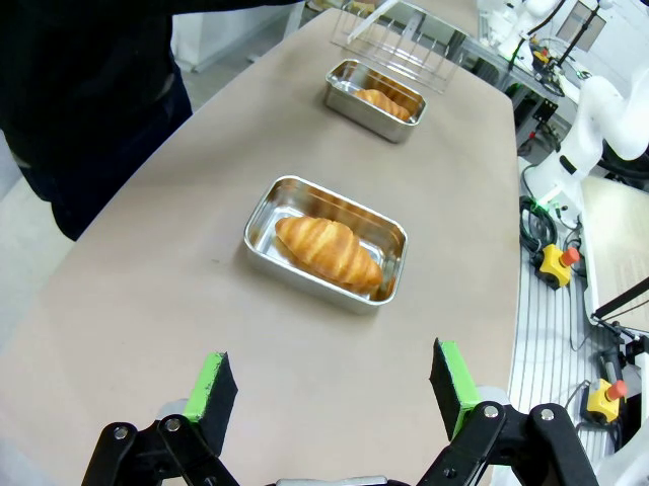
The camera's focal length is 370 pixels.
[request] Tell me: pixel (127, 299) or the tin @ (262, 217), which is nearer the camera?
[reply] Pixel (127, 299)
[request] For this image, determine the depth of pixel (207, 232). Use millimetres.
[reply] About 448 millimetres
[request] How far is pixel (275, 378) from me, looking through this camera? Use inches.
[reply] About 15.0 inches
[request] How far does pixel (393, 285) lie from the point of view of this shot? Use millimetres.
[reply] About 436 millimetres
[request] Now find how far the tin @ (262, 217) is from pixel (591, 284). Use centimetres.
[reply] About 83.5 centimetres
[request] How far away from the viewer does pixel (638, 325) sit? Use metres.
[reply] About 0.665 metres
